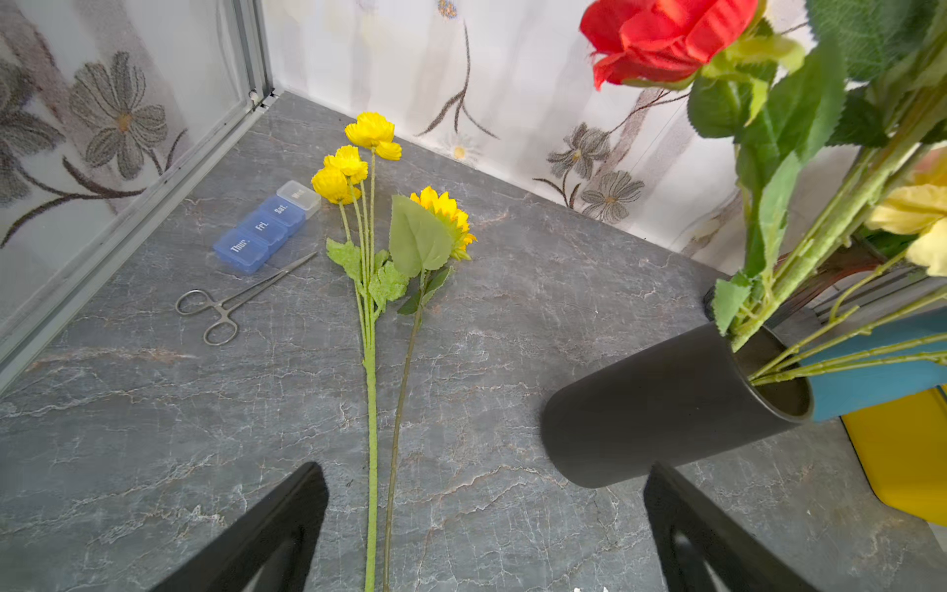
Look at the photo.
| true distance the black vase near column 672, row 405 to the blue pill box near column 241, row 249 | 38.7 centimeters. |
